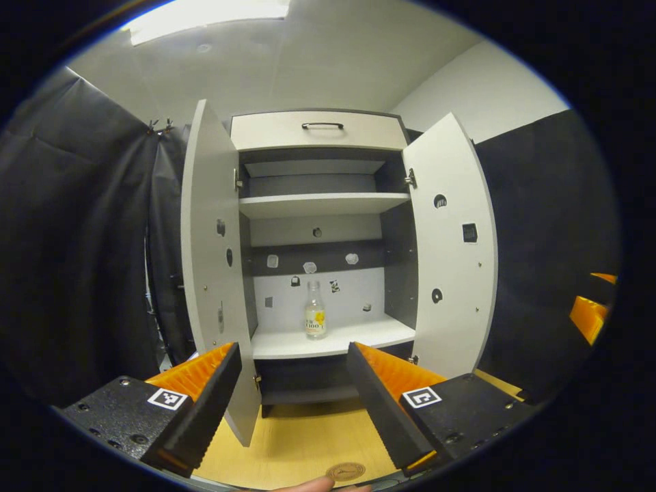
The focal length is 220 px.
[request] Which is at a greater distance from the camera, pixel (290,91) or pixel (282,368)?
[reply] Pixel (290,91) lies farther out.
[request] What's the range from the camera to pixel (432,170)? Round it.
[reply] Pixel (432,170) sits about 18 inches away.
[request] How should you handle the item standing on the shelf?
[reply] Grip the clear bottle gently around its body and keep it upright, since it looks like glass and could break.
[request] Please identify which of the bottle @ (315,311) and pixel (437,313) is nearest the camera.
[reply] The nearer one is pixel (437,313).
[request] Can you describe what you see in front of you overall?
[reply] A cabinet with pale doors stands open, with a drawer above and a clear bottle on one of its shelves. Small dark and light stickers or patches are scattered over the doors and the back panel. Dark sheeting hangs on both sides, and two gripper fingers with orange parts reach in from below.
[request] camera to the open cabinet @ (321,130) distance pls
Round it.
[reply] 20 inches or so.
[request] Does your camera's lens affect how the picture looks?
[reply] Yes, the wide fisheye-style view bends straight edges and leaves the corners black.
